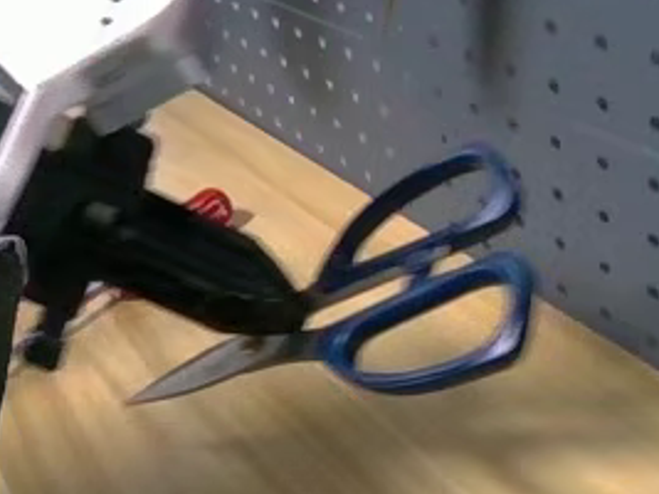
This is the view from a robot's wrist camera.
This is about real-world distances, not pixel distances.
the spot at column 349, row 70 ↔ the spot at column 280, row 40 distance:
2.7 in
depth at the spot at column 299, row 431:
16.2 in
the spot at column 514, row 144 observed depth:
16.4 in
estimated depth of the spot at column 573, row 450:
14.9 in
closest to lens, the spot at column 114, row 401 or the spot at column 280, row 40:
The spot at column 114, row 401
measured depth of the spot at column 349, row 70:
19.9 in
